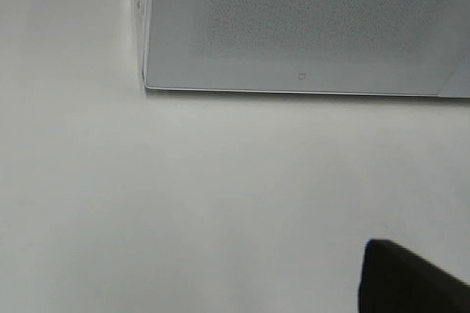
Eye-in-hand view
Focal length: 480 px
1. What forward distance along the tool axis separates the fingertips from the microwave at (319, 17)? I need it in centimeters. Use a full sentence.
In the gripper's forward direction, the gap from the tips to the microwave measures 37.5 centimetres.
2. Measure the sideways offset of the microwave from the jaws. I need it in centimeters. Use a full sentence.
Measured left/right from the fingertips, the microwave sits 14.8 centimetres to the right.
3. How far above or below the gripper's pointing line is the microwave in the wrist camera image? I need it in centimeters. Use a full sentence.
The TCP, moving up or down in the tool frame to center on the microwave, needs to go 2.9 centimetres up.
